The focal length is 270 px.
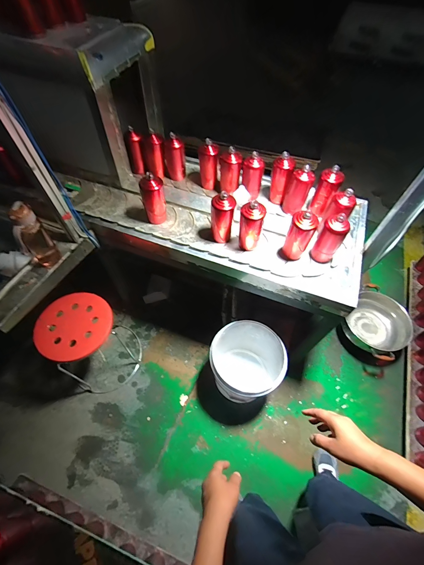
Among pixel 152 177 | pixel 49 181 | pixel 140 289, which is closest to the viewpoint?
pixel 49 181

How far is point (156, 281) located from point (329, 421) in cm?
127.4

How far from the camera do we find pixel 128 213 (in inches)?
43.08

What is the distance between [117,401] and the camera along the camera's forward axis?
4.528 ft

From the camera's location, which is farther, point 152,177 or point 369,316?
point 369,316

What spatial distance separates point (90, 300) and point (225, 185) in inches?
30.27

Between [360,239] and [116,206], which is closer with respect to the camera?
[360,239]

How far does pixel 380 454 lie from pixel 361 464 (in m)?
0.034

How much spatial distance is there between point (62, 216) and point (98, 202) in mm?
246

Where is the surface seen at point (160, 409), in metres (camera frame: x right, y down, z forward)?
(-0.257, 0.638, 1.348)

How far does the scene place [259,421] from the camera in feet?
4.330

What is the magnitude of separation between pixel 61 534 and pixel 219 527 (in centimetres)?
77.4

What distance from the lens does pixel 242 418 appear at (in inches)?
52.24

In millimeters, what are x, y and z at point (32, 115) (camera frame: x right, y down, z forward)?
(-707, -658, 1057)

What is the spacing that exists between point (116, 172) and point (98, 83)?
0.307 m

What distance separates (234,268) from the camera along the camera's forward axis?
95.4 cm

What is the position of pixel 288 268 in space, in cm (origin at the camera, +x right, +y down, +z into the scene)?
(28.5, -5.3, 100.5)

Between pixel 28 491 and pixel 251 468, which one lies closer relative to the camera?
pixel 28 491

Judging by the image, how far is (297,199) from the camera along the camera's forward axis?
3.438ft

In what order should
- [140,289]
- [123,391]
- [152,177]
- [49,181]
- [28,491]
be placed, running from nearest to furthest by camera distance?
[49,181] → [152,177] → [28,491] → [123,391] → [140,289]

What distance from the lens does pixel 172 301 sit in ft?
5.492

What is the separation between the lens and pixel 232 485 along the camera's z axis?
513 mm

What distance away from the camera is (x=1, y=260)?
3.655 feet
